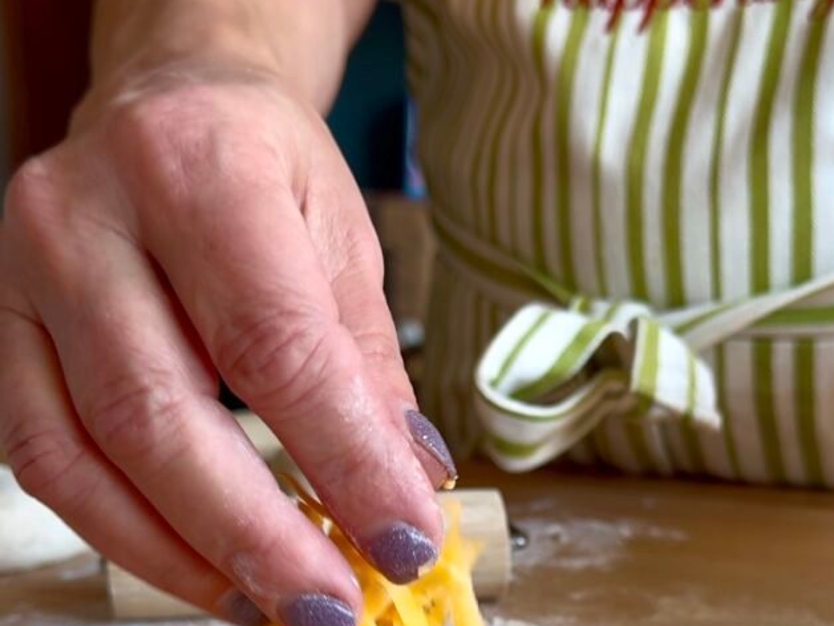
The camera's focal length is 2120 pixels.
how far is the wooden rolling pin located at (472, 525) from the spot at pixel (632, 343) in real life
A straight line from the spot at pixel (632, 343) to the wooden rolling pin located at (472, 525) would be 7.1 centimeters long.
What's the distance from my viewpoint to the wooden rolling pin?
From where the picture was taken, the wooden rolling pin is about 61.0 centimeters away.
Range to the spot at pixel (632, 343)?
From the viewpoint of this photo, the spot at pixel (632, 343) is 62.0 centimeters away.
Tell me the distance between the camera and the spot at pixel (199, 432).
The distance between the lens and the spot at pixel (199, 432) is 44.8 centimeters.
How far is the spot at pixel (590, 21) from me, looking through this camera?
In this image, the depth of the spot at pixel (590, 21) is roughly 64.6 centimeters.
